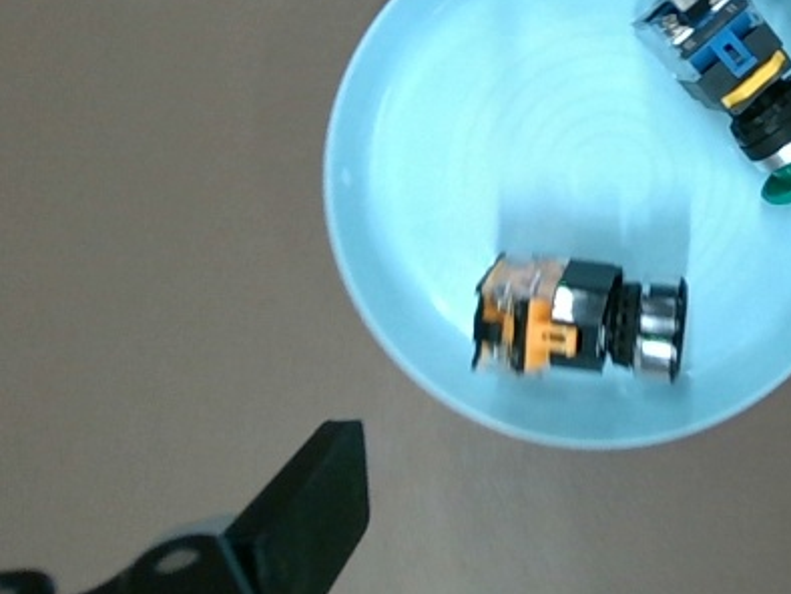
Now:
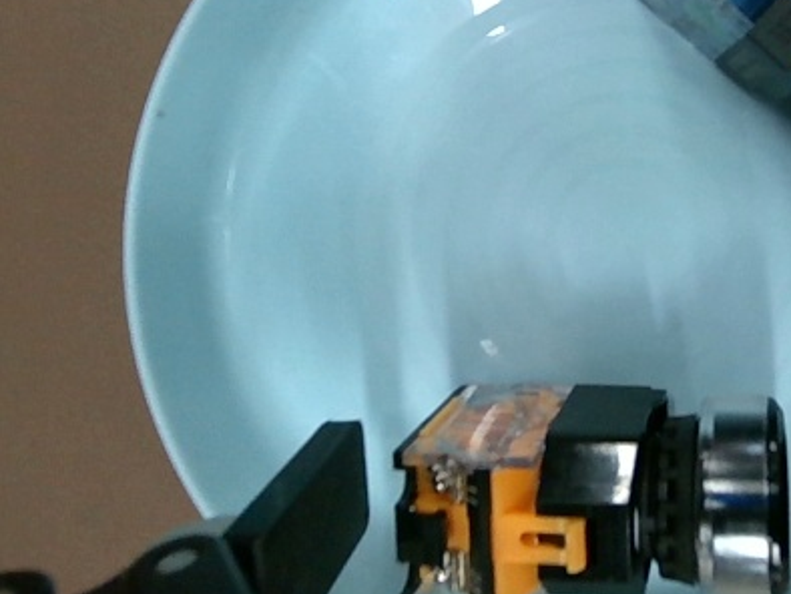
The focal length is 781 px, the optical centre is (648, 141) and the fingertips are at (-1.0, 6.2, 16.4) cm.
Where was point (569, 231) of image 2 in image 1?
[577, 170]
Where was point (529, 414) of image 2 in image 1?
[545, 271]
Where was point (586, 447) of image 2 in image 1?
[579, 292]
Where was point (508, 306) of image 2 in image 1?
[535, 208]
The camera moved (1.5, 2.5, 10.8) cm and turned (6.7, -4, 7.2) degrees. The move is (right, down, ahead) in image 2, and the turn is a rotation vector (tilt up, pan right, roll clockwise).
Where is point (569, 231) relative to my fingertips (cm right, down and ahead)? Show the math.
Same point in image 1: (577, 170)
Lens distortion: small
Without the rotation = (577, 170) rotated by (-6.7, 4, -7.2) degrees = (641, 267)
Disparity in x = 641 - 569 = 72 px
Pixels from centre = 641 - 648 = -7 px
Depth = (focal length * move right - pixels from centre * move ahead) / disparity = (781 * 1.5 - (-7) * 10.8) / 72 = (1171.5 - (-75.6)) / 72 = 1247.1 / 72 = 17.3 cm
Right of the camera = (x - centre x) * depth / focal length = (569 - 648) * 17.3 / 781 = -1.7 cm
Down from the camera = (y - centre y) * depth / focal length = (231 - 141) * 17.3 / 781 = 2.0 cm
From the fingertips = (right, down, depth) - fingertips = (-1.7, 2.0, 17.3) - (-1.0, 6.2, 16.4) = (-0.7, -4.2, 0.9) cm
If I closed now, would that point be between the fingertips? no
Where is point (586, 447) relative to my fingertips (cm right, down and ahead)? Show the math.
Same point in image 1: (579, 292)
Lens distortion: small
Without the rotation = (579, 292) rotated by (-6.7, 4, -7.2) degrees = (658, 393)
Disparity in x = 658 - 586 = 72 px
Pixels from centre = 658 - 648 = 10 px
Depth = (focal length * move right - pixels from centre * move ahead) / disparity = (781 * 1.5 - 10 * 10.8) / 72 = (1171.5 - 108) / 72 = 1063.5 / 72 = 14.8 cm
Right of the camera = (x - centre x) * depth / focal length = (586 - 648) * 14.8 / 781 = -1.2 cm
Down from the camera = (y - centre y) * depth / focal length = (447 - 141) * 14.8 / 781 = 5.8 cm
From the fingertips = (right, down, depth) - fingertips = (-1.2, 5.8, 14.8) - (-1.0, 6.2, 16.4) = (-0.2, -0.4, -1.6) cm
If I closed now, would that point be between the fingertips? yes
